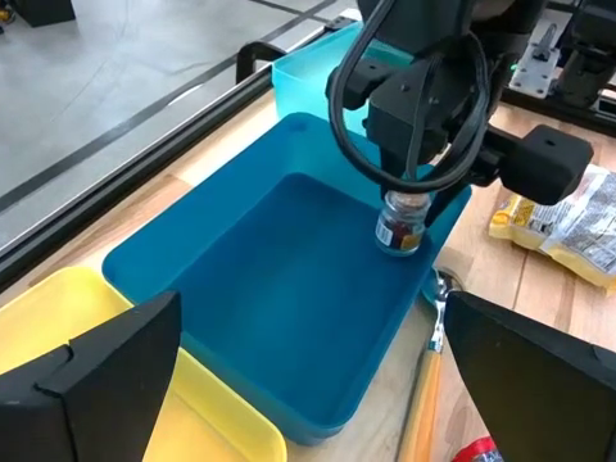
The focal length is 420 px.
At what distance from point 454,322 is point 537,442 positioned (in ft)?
0.106

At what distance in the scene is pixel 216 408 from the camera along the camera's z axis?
0.243 metres

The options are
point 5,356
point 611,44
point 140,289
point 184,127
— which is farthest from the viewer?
point 611,44

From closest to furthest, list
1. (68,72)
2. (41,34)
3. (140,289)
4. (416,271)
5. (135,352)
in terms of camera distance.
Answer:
1. (135,352)
2. (140,289)
3. (416,271)
4. (68,72)
5. (41,34)

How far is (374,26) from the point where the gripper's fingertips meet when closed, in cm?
16.0

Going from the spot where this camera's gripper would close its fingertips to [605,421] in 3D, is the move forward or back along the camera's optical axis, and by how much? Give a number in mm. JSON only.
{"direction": "back", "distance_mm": 45}

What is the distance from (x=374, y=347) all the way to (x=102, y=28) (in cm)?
317.1

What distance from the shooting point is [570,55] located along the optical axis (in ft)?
1.865

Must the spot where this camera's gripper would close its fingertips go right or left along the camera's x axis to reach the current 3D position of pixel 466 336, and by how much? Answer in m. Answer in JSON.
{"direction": "right", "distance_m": 0.034}

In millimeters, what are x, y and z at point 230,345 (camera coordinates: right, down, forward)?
(-59, 86, 308)

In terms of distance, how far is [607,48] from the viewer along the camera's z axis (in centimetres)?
52.3

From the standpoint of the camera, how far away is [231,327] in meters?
0.319

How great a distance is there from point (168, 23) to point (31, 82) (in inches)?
42.39

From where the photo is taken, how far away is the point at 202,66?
248.9 cm

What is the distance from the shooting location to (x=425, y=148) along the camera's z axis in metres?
0.254

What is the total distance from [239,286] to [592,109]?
0.550m

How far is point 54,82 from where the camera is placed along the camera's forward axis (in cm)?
222.7

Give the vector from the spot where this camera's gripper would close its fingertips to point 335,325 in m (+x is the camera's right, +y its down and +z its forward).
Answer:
(0.019, 0.055, 0.222)

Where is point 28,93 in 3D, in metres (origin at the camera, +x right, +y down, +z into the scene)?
(-1.508, -0.746, 2.134)

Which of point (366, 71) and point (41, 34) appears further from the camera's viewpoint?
point (41, 34)

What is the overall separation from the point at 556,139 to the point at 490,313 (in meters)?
0.241

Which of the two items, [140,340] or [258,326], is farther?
[258,326]

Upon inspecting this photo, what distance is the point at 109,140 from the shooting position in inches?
75.25

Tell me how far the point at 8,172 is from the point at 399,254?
76.05 inches

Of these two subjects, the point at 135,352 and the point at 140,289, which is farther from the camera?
the point at 140,289

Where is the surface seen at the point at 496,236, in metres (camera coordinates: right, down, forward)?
(0.184, 0.006, 0.421)

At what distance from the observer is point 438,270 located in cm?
37.9
